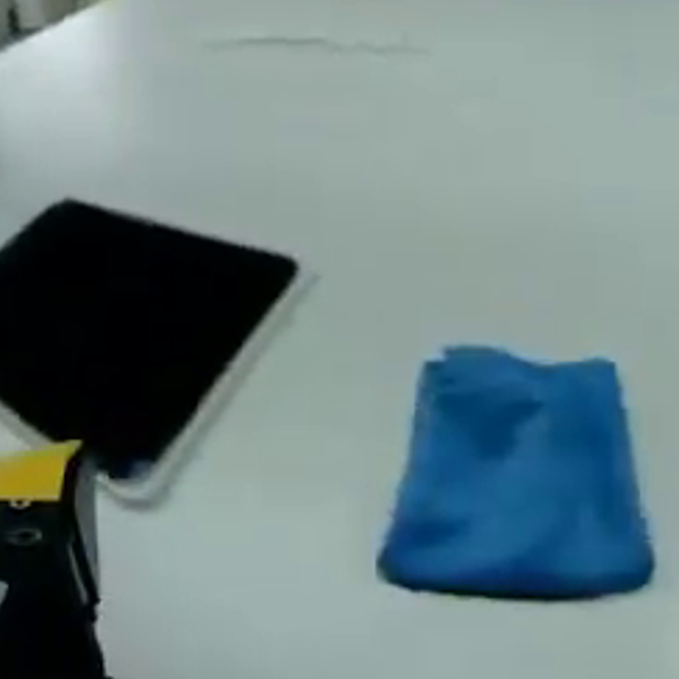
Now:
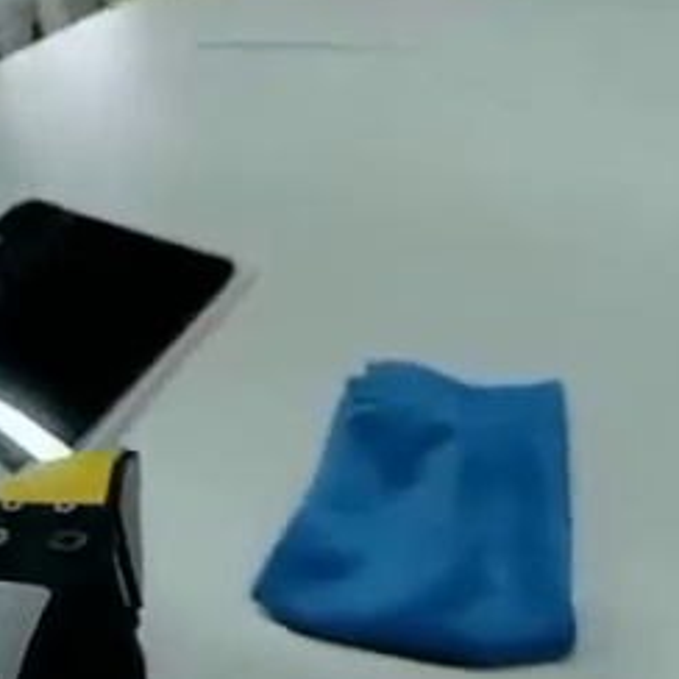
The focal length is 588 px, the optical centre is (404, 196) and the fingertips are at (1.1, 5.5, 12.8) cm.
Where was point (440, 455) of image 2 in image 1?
[530, 426]
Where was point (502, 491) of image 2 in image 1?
[578, 452]
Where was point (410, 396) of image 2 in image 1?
[492, 377]
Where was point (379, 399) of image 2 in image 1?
[461, 381]
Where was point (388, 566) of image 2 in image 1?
[495, 524]
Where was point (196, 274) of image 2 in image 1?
[260, 274]
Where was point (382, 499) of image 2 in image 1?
[481, 468]
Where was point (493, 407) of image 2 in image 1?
[559, 382]
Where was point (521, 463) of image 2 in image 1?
[589, 428]
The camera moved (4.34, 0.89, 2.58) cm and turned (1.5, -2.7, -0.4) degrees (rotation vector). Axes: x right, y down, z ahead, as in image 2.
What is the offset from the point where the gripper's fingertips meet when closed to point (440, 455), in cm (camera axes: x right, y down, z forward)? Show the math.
Match in image 1: (530, 426)
Lens distortion: large, but it mostly cancels out here
Without the rotation = (530, 426) rotated by (-1.5, 2.7, 0.4) degrees = (559, 448)
Parallax in x = 559 - 440 = 119 px
Pixels from centre = 559 - 404 = 155 px
Depth = (focal length · move right - pixels from centre · move ahead) / parallax = (588 · 4.34 - 155 · 2.58) / 119 = (2551.92 - 399.9) / 119 = 2152.02 / 119 = 18.1 cm
Right of the camera ≈ 1.2 cm
Down from the camera ≈ 8.6 cm
From the fingertips = (right, down, depth) - fingertips = (1.2, 8.6, 18.1) - (1.1, 5.5, 12.8) = (0.1, 3.1, 5.3) cm
Between the fingers? no
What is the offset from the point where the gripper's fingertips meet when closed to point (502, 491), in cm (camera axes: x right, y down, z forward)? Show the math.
Match in image 1: (578, 452)
Lens distortion: too large to triangulate
Estimated depth ≈ 16.7 cm
Right of the camera ≈ 3.1 cm
Down from the camera ≈ 9.3 cm
From the fingertips = (right, down, depth) - fingertips = (3.1, 9.3, 16.7) - (1.1, 5.5, 12.8) = (2.0, 3.8, 3.9) cm
Between the fingers? no
